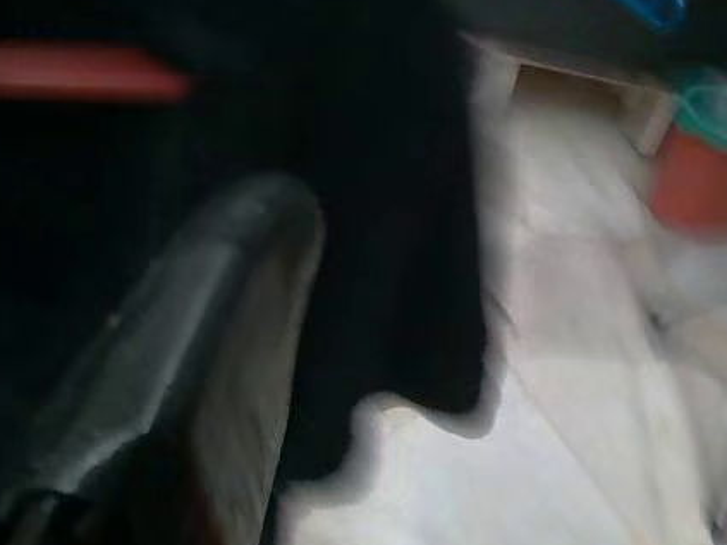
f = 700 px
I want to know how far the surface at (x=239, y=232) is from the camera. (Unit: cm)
7.8

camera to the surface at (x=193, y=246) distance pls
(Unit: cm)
7.6

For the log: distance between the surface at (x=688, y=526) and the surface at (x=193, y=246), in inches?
41.4

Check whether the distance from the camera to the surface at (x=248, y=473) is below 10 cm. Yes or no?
Yes.

